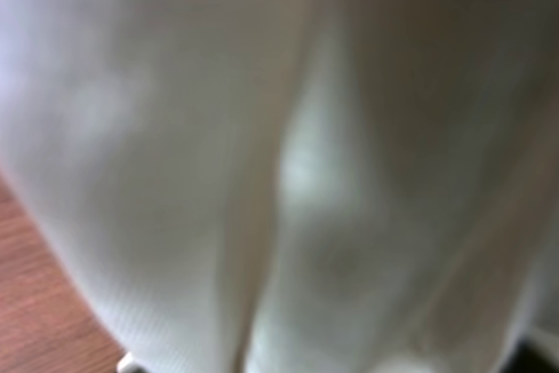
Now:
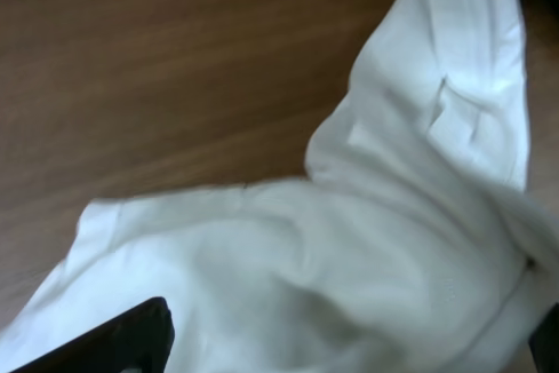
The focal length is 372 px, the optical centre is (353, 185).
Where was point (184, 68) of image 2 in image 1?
out of view
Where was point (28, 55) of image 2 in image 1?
out of view
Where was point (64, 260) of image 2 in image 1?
out of view
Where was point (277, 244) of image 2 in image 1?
out of view
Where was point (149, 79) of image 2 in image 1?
out of view
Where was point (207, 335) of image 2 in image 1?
out of view
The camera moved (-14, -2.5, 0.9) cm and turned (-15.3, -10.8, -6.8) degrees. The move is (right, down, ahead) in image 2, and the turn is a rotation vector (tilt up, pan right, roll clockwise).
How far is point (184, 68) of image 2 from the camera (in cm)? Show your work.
Match in image 1: out of view, so can't triangulate
Depth ≈ 24.2 cm
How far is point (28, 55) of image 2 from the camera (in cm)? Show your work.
Match in image 1: out of view, so can't triangulate
Depth ≈ 23.1 cm
